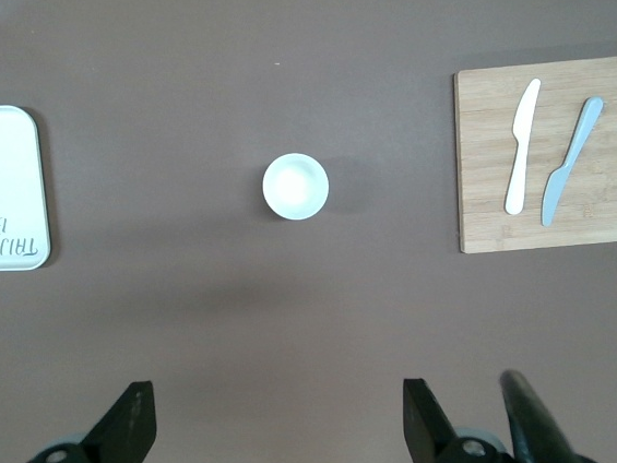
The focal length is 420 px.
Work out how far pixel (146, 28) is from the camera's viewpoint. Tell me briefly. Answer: Pixel (146, 28) sits 54.1 cm from the camera.
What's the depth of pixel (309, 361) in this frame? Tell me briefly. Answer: Judging by eye, pixel (309, 361) is 60.2 cm from the camera.
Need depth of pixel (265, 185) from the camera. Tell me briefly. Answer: From the lens, pixel (265, 185) is about 48.7 cm away.
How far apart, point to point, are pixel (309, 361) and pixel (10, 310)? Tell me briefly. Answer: The distance separating pixel (309, 361) and pixel (10, 310) is roughly 43.1 cm.
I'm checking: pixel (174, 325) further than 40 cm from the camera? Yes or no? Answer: yes
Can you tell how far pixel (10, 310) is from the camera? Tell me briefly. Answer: The distance between the lens and pixel (10, 310) is 59.2 cm.
